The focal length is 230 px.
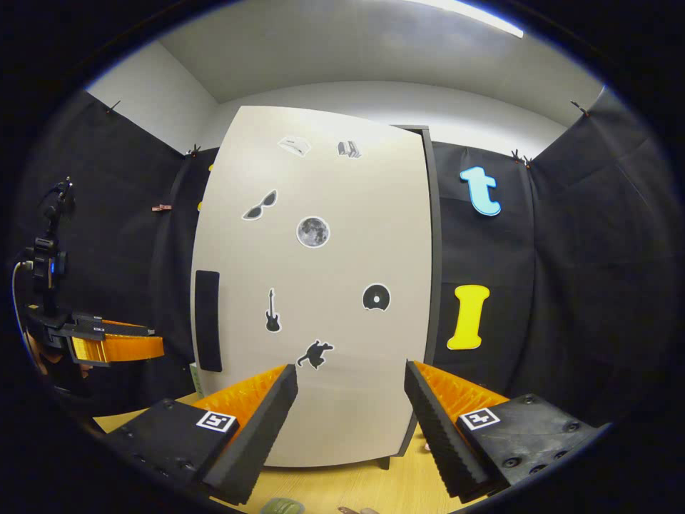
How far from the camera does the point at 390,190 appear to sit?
0.341 m

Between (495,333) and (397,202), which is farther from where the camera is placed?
(495,333)

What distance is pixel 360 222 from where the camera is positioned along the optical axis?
32.8 centimetres

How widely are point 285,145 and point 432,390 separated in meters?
0.393

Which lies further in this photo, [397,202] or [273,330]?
[397,202]

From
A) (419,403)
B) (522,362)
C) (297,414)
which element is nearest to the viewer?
(419,403)

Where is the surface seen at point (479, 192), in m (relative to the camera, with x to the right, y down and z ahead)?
(0.556, -0.303, 0.775)

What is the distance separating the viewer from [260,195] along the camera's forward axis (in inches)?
12.15

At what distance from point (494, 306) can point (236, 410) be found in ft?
3.021

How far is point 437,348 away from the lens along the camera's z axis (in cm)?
74.0

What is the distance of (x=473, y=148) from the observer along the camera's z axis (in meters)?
0.817

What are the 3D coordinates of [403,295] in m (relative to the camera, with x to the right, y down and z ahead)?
(0.089, 0.063, 0.321)

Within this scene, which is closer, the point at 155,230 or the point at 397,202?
the point at 397,202

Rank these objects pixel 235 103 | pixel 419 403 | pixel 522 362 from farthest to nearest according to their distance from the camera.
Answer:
pixel 235 103
pixel 522 362
pixel 419 403

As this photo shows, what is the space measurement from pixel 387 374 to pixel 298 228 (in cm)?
28.1

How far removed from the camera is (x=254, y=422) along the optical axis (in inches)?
2.61

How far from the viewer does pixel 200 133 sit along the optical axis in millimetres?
1072

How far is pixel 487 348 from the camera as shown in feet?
2.320

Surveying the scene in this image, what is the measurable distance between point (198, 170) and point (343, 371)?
113.2 centimetres

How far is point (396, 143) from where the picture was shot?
1.170 feet

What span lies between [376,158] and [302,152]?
4.77 inches

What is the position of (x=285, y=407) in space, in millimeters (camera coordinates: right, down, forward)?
(-34, 101, 105)

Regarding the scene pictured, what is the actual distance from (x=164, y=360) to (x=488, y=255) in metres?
1.462
